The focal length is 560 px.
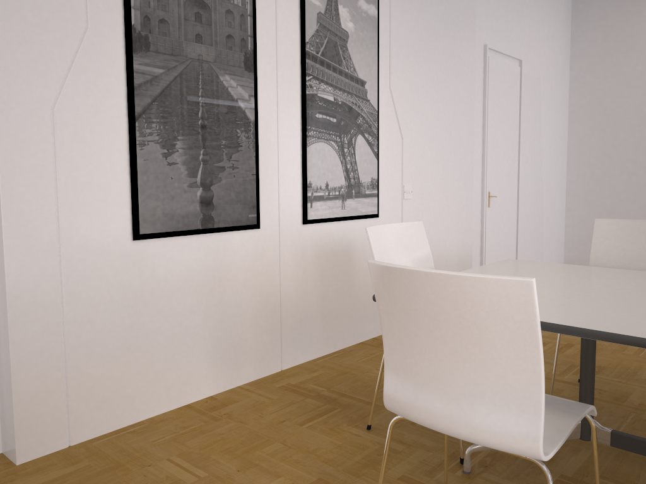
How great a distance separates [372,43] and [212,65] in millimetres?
1405

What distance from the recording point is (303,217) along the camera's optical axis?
345 centimetres

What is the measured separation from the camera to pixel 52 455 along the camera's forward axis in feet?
7.76

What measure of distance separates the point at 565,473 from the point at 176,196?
2.09 m

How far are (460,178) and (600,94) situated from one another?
3.36 m

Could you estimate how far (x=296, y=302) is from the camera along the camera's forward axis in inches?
136

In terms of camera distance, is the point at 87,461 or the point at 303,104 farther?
the point at 303,104

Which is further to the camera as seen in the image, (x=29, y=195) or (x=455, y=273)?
(x=29, y=195)

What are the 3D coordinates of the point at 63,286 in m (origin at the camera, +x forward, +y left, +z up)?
(2.39, 1.11, -0.24)

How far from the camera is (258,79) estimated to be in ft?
10.3

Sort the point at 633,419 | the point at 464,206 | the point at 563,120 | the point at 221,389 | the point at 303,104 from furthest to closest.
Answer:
the point at 563,120, the point at 464,206, the point at 303,104, the point at 221,389, the point at 633,419

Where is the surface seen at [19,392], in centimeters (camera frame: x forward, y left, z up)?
(228, 123, -66)

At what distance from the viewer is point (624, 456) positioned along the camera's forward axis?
2.32 m

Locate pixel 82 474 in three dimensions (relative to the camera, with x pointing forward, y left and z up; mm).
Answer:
(2211, 949, -965)

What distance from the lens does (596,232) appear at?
3058 mm

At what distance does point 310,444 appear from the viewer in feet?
8.01

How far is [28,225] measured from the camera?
2265 millimetres

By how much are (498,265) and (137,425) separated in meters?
1.91

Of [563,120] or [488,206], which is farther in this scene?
[563,120]

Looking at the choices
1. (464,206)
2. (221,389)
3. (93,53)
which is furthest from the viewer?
(464,206)

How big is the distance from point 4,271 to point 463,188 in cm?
376

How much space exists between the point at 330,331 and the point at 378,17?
2.19 meters

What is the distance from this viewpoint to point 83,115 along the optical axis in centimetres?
241
